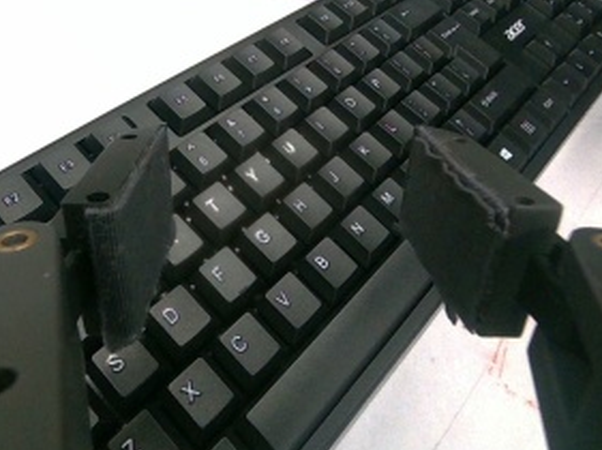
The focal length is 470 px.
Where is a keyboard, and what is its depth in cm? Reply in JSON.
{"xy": [476, 39], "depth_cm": 22.7}
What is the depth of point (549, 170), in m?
0.220
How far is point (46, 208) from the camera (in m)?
0.141
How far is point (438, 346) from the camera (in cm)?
16.3
